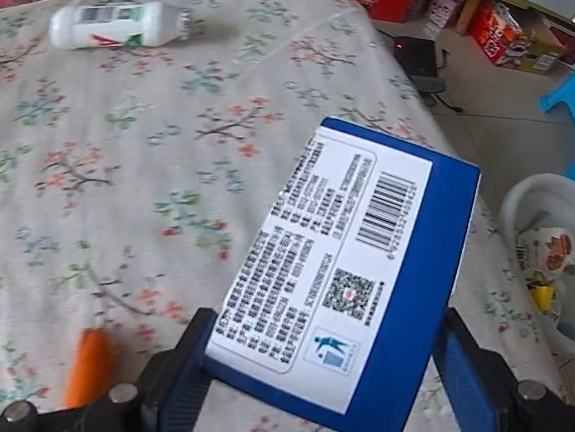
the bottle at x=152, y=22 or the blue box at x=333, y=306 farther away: bottle
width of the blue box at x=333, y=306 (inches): 2.2
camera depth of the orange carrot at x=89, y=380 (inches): 5.5
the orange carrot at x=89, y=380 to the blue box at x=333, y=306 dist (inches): 5.0
